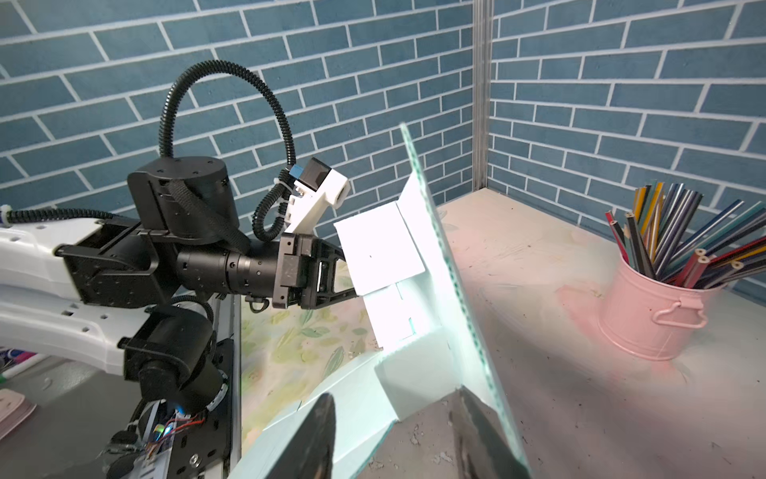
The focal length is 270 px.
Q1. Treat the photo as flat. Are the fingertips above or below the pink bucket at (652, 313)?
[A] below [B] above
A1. A

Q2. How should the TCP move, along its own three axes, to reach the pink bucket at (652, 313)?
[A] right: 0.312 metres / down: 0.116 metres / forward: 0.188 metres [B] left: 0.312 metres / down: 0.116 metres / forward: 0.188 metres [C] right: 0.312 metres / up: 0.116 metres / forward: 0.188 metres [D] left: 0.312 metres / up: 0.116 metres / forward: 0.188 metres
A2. A

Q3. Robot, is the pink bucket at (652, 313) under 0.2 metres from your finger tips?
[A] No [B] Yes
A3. A

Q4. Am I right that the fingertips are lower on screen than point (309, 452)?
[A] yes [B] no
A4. B

